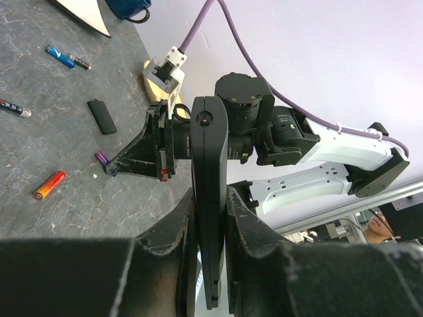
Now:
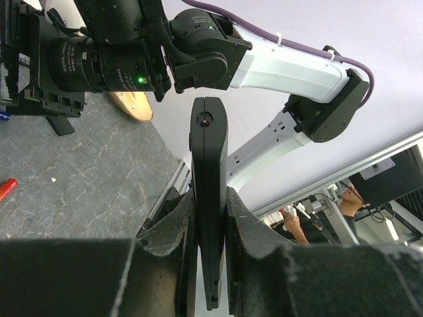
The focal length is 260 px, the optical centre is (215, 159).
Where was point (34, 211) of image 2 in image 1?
[76, 204]
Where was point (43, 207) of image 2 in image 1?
[84, 202]
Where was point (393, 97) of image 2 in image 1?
out of view
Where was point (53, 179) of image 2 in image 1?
[95, 176]
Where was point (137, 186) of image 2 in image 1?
[167, 190]
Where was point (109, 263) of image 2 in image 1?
on the gripper
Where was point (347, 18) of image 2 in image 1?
[394, 43]
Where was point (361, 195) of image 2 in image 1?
[392, 227]
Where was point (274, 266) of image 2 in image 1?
on the gripper
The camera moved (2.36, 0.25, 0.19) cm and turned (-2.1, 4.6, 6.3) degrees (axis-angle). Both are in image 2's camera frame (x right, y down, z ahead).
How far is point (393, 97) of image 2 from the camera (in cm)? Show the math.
Same point in image 1: out of view, so can't triangulate
Depth ≈ 77.3 cm
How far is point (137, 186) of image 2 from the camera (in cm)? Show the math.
Same point in image 1: (167, 190)
Lens distortion: small
Corrected for the turn = (167, 190) rotated by (2.1, -4.6, -6.3) degrees = (149, 187)
Disparity in x = 149 - 137 = 12 px
Pixels from centre = 149 - 215 = -66 px
Depth = (focal length · move right - pixels from centre · move ahead) / disparity = (260 · 2.36 - (-66) · 0.19) / 12 = (613.6 - (-12.54)) / 12 = 626.14 / 12 = 52.2 cm
